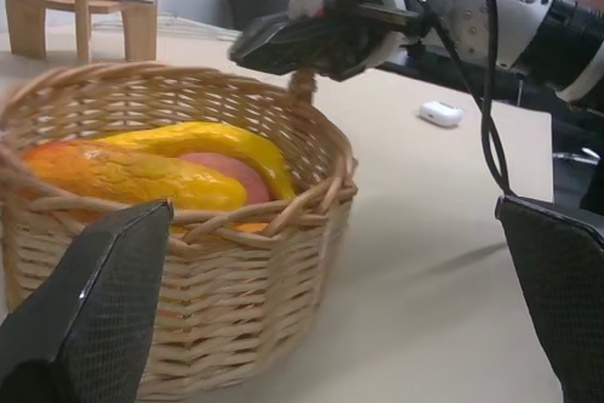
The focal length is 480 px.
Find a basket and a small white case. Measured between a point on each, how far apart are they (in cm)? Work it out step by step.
Basket: at (241, 291), depth ≈ 20.1 cm
Small white case: at (444, 115), depth ≈ 64.3 cm
Difference across the image ≈ 27.1 cm
Depth difference = 64.3 − 20.1 = 44.2 cm
Total distance = √(difference across the image² + depth difference²) = √(27.1² + 44.2²) = 51.8 cm
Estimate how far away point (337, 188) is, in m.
0.228
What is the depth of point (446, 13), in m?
0.326
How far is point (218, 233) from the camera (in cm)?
17.7
